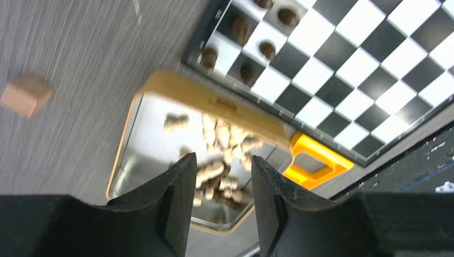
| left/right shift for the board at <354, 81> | 14 centimetres right. |
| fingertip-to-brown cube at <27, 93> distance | 24 centimetres. |
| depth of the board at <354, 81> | 25 centimetres. |
